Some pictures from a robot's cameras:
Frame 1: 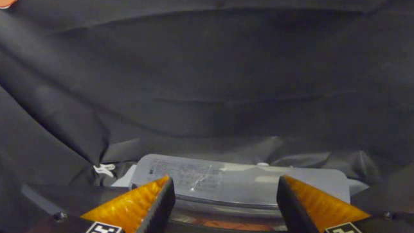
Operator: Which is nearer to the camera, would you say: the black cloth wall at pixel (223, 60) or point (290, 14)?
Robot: point (290, 14)
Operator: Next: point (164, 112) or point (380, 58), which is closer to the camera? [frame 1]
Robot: point (380, 58)
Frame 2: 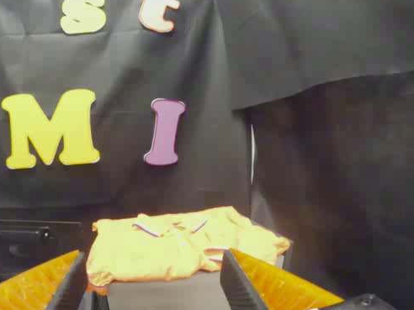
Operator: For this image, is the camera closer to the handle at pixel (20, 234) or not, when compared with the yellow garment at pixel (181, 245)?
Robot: no
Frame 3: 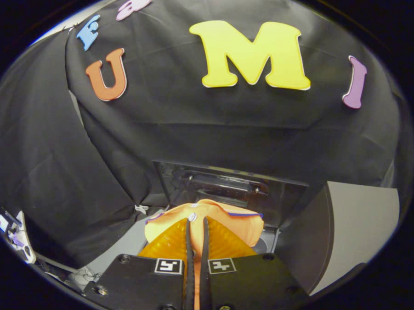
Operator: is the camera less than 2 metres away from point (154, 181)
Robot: yes
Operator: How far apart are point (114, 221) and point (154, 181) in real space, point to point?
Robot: 0.609 metres
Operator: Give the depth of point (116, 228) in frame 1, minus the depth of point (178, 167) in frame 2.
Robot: -1.016 metres
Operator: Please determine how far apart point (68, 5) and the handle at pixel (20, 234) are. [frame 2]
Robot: 1.009 metres
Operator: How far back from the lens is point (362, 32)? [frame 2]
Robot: 0.512 metres
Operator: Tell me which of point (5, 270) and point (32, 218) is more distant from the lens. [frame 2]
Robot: point (32, 218)
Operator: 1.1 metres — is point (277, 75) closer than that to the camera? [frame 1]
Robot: yes
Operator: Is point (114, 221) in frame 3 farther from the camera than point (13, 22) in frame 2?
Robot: yes
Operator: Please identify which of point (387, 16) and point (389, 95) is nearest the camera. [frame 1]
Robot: point (387, 16)
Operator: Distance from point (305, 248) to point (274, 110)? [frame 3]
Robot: 0.497 metres
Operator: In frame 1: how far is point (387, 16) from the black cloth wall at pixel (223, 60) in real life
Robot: 0.390 metres
